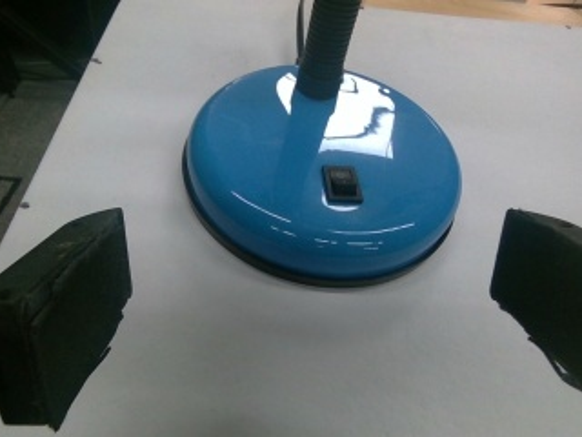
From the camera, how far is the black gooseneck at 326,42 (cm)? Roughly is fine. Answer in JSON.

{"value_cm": 19}

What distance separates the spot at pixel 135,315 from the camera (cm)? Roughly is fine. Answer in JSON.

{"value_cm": 15}

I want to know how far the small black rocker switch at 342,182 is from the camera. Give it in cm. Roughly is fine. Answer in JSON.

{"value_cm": 17}

